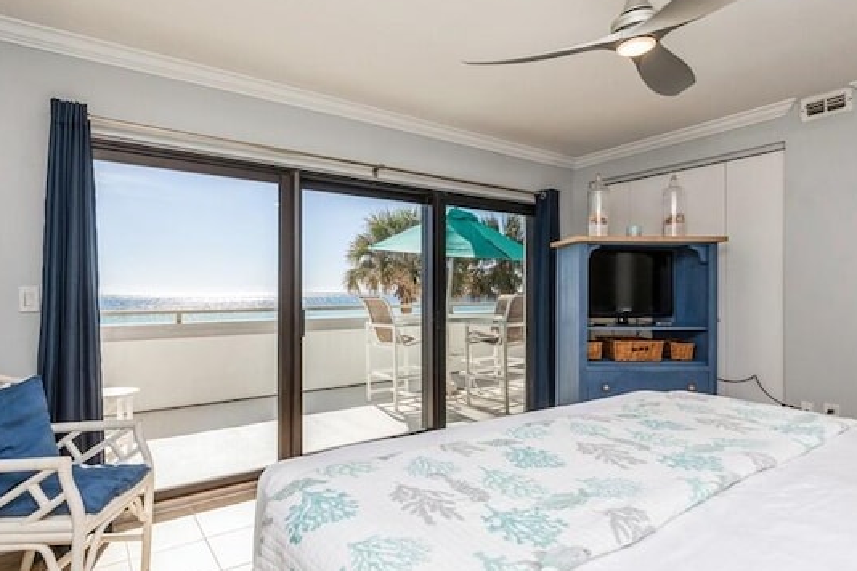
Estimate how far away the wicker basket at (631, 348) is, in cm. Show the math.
Endpoints: (605, 348), (664, 349)
Physical size ≈ 40.2 cm
Apparent size = √((664 - 605)² + (349 - 348)²) = 59 px
Focal length ≈ 500 px
Depth = focal length × physical size / apparent size = 500 × 40.2 / 59 = 340.7 cm
